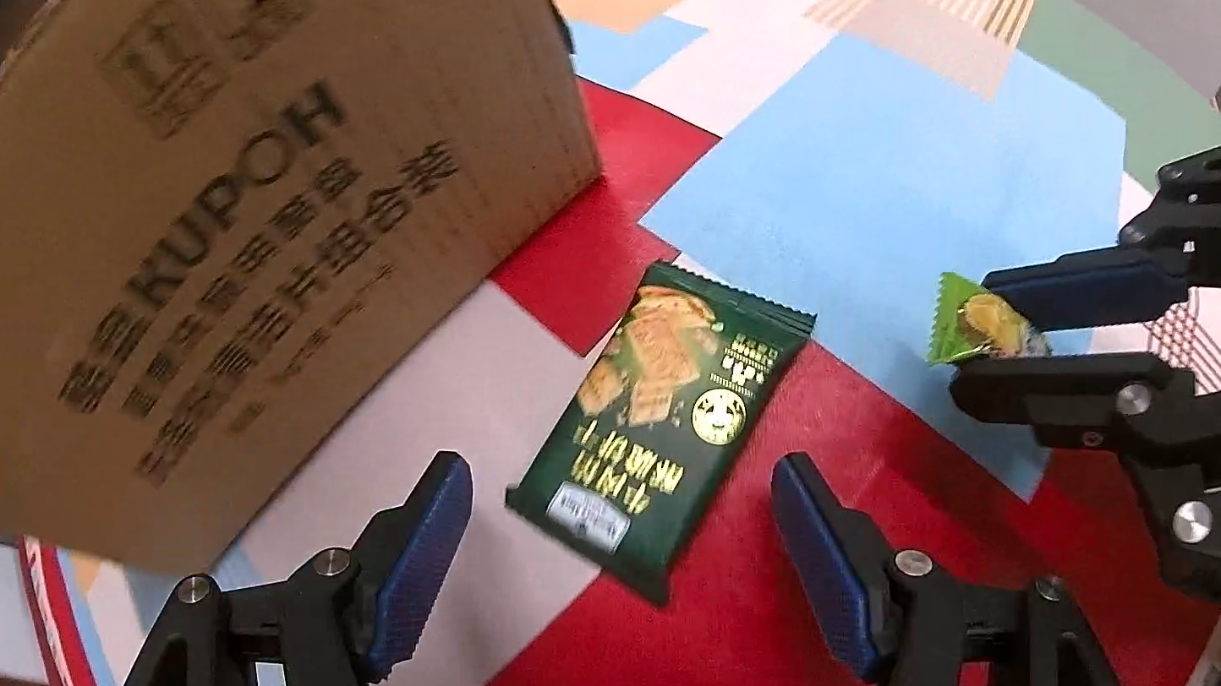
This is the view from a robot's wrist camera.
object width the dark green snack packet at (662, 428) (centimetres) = 4.5
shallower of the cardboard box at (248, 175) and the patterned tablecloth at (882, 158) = cardboard box
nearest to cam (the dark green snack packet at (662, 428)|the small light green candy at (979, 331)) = small light green candy
